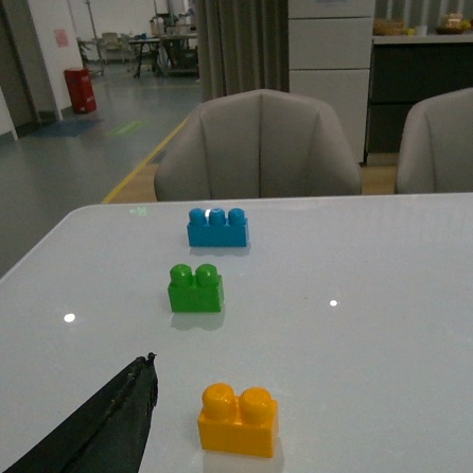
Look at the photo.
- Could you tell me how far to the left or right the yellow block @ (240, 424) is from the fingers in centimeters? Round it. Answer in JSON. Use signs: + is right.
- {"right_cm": -4}
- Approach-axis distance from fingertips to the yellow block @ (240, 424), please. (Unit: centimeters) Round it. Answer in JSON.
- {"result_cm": 16}
